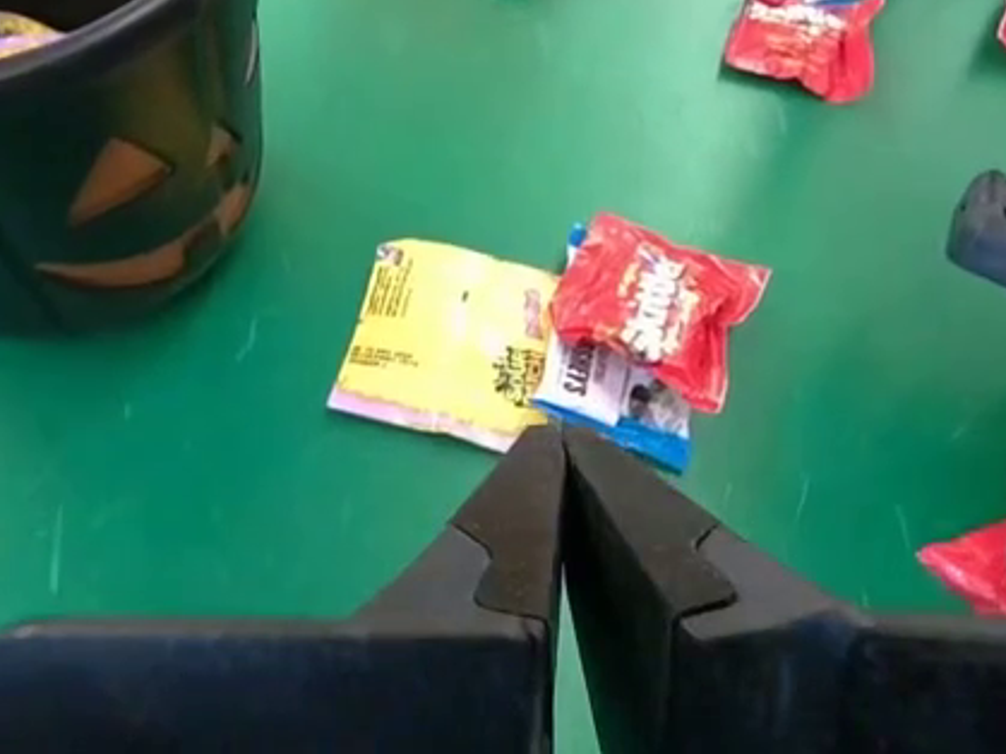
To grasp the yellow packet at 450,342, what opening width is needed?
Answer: about 2.8 inches
